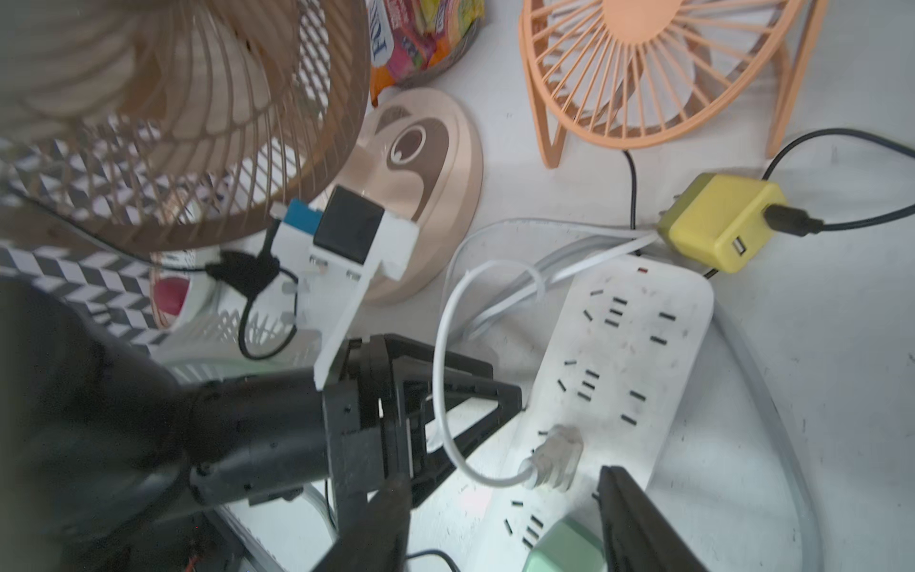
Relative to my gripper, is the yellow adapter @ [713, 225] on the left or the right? Right
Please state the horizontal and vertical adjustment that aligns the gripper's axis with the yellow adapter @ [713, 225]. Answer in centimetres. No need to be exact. Right: 12 centimetres, then up: 4 centimetres
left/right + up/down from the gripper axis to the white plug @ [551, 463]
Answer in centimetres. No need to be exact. Right: 4 centimetres, then down: 6 centimetres
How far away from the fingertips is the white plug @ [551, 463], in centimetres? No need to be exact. About 9 centimetres
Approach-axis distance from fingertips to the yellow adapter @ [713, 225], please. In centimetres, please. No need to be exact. About 10 centimetres
